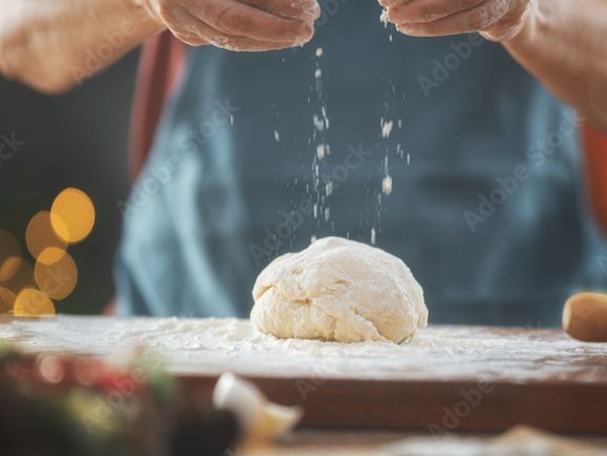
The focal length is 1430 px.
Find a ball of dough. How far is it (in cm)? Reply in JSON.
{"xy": [339, 294], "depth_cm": 116.7}
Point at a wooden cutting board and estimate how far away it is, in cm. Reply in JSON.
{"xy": [413, 373], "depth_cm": 100.1}
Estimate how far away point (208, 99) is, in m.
1.502
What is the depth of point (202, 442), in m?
0.835
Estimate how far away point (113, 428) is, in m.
0.828
